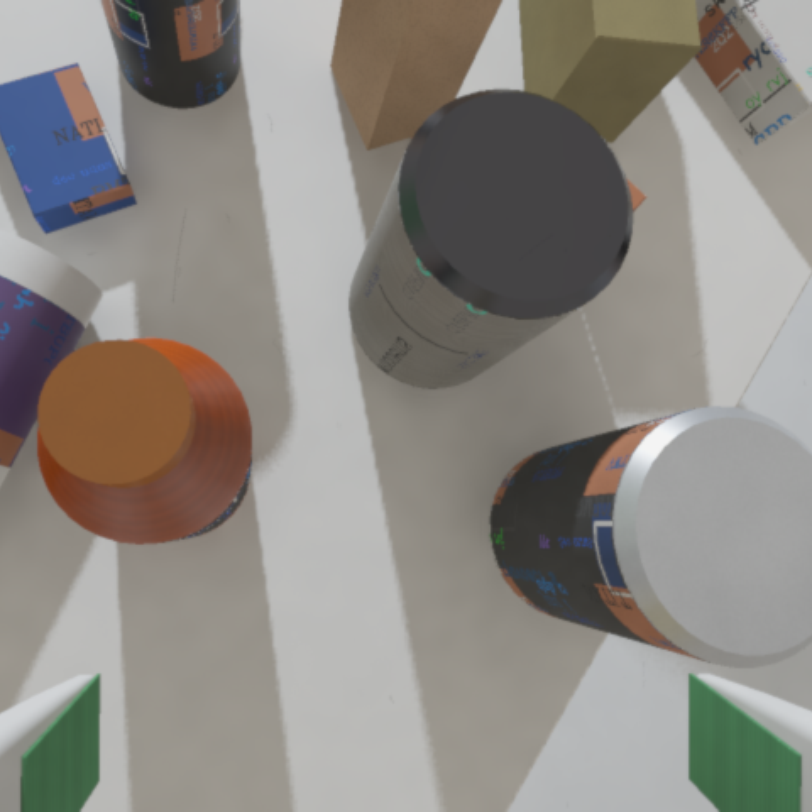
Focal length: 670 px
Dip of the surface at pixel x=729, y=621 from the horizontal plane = 0°
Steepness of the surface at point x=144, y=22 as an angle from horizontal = 90°
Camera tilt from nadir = 17°
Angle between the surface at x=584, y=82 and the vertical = 0°
